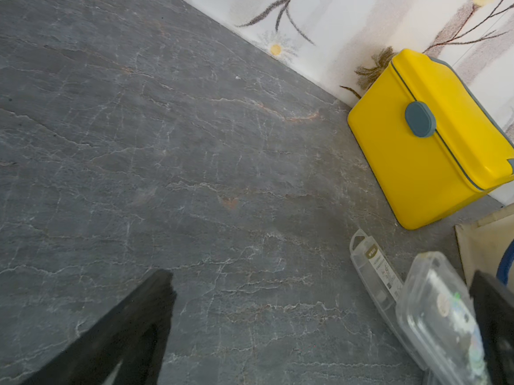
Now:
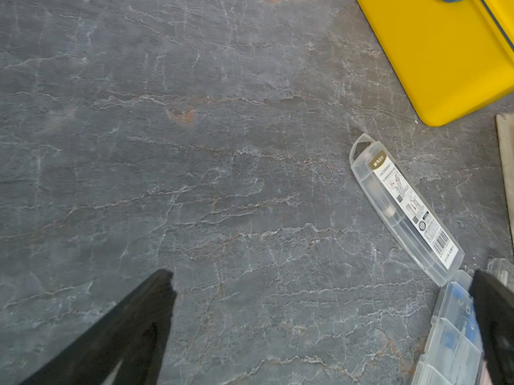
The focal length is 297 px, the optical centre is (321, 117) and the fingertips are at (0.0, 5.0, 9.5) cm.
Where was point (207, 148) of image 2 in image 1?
[245, 229]
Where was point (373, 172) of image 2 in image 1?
[368, 261]
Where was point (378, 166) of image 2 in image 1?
[372, 257]
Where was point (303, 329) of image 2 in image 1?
out of view
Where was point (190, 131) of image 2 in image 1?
[234, 214]
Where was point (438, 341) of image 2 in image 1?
out of view
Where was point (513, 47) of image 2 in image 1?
[464, 172]
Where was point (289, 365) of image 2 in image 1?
out of view
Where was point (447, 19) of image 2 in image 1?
[418, 148]
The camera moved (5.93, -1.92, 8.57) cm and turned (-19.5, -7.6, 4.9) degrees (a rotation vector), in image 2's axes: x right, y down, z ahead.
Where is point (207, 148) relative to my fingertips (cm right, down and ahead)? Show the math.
Match in image 1: (245, 229)
Lens distortion: small
Without the rotation = (245, 229) rotated by (19.5, 7.6, -4.9) degrees = (294, 126)
Parallax in x = 294 - 207 = 87 px
Pixels from centre = 294 - 321 = -27 px
Depth = (focal length * move right - pixels from centre * move ahead) / parallax = (297 * 5.93 - (-27) * 8.57) / 87 = (1761.21 - (-231.39)) / 87 = 1992.6 / 87 = 22.9 cm
Right of the camera = (x - centre x) * depth / focal length = (207 - 321) * 22.9 / 297 = -8.8 cm
Down from the camera = (y - centre y) * depth / focal length = (148 - 117) * 22.9 / 297 = 2.4 cm
From the fingertips = (right, down, depth) - fingertips = (-8.8, 2.4, 22.9) - (0.0, 5.0, 9.5) = (-8.8, -2.6, 13.4) cm
Between the fingers? no
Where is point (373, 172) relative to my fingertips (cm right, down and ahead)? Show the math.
Match in image 1: (368, 261)
Lens distortion: small
Without the rotation = (368, 261) rotated by (19.5, 7.6, -4.9) degrees = (411, 147)
Parallax in x = 411 - 373 = 38 px
Pixels from centre = 411 - 321 = 90 px
Depth = (focal length * move right - pixels from centre * move ahead) / parallax = (297 * 5.93 - 90 * 8.57) / 38 = (1761.21 - 771.3) / 38 = 989.91 / 38 = 26.1 cm
Right of the camera ~ 4.5 cm
Down from the camera ~ 4.5 cm
From the fingertips = (right, down, depth) - fingertips = (4.5, 4.5, 26.1) - (0.0, 5.0, 9.5) = (4.5, -0.5, 16.6) cm
Between the fingers? no
